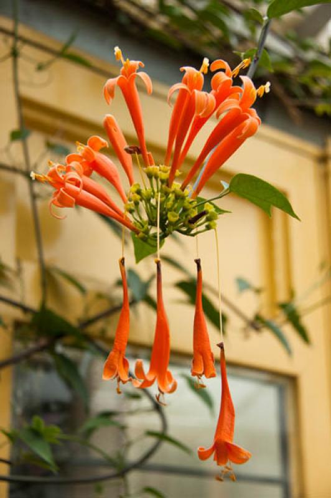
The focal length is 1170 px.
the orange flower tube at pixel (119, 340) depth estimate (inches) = 21.5
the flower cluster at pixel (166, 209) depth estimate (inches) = 23.1
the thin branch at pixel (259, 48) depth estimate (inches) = 26.7
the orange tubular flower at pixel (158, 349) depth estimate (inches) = 21.1
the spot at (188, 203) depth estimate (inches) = 23.0
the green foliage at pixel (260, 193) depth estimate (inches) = 23.3
